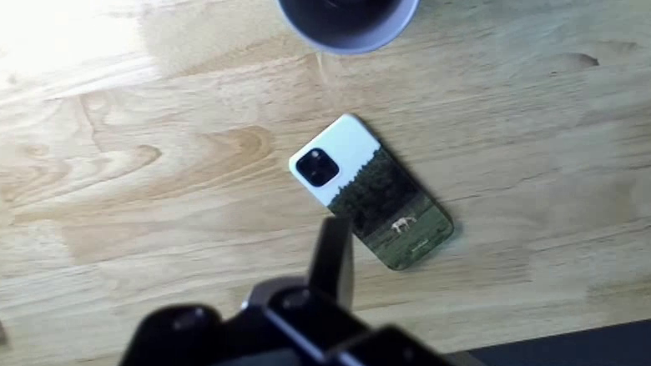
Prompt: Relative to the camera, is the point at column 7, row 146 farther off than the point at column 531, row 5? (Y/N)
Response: Y

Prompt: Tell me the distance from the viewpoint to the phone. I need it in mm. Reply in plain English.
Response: Depth: 532 millimetres.

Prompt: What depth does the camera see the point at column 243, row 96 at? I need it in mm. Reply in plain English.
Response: Roughly 514 millimetres.

